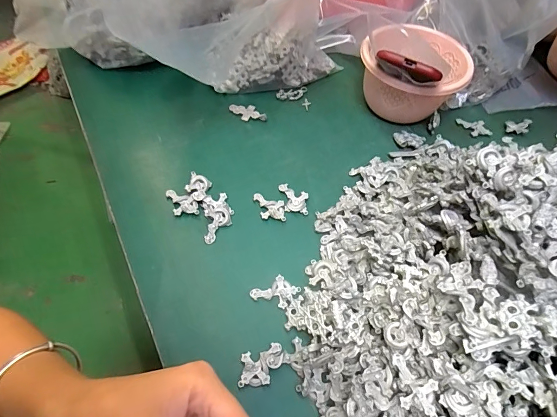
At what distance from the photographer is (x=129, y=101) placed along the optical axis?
535 mm

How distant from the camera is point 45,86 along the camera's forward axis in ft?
5.041

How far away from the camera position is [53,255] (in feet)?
3.904

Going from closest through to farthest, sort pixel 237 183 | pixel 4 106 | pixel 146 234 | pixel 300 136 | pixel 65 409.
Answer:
pixel 65 409 → pixel 146 234 → pixel 237 183 → pixel 300 136 → pixel 4 106

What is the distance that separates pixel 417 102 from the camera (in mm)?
482

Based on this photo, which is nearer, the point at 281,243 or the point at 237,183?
the point at 281,243

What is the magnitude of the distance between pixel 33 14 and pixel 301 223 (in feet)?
1.925

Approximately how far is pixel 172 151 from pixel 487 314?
0.400 metres

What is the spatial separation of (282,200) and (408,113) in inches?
9.00

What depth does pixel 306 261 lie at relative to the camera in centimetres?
40.1

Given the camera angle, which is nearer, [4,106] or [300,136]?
[300,136]

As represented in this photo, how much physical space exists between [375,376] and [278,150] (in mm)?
305

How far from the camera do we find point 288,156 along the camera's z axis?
0.491 m

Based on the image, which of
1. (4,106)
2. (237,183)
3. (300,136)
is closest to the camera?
(237,183)

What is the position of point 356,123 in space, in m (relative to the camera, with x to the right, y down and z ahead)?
(0.119, -0.129, 0.546)

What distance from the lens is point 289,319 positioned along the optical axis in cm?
35.7

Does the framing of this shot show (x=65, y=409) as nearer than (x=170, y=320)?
Yes

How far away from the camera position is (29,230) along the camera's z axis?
4.048 feet

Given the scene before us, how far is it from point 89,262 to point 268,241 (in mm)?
978

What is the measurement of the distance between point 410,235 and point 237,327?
0.198m

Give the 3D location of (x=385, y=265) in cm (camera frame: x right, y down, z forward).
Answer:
(10.8, 5.7, 36.2)

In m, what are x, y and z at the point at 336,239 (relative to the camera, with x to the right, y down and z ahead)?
(0.067, 0.036, 0.414)

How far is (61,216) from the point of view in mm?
1260
